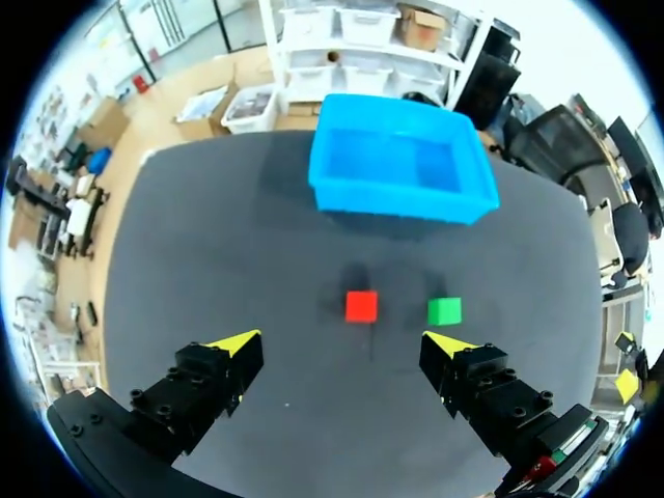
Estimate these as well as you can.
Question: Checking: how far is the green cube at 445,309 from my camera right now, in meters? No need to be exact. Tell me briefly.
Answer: Along the camera's viewing axis, the green cube at 445,309 is 0.22m out.

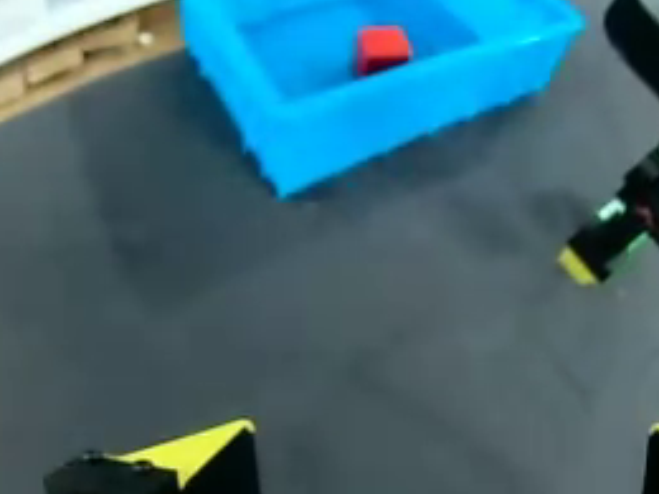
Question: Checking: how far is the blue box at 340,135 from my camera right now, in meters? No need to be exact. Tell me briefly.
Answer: Along the camera's viewing axis, the blue box at 340,135 is 0.28m out.

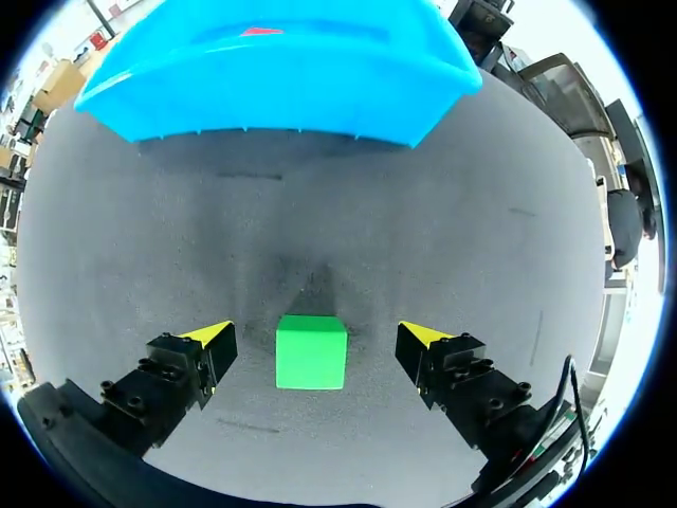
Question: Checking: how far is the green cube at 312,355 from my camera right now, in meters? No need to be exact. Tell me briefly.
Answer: Along the camera's viewing axis, the green cube at 312,355 is 0.08m out.

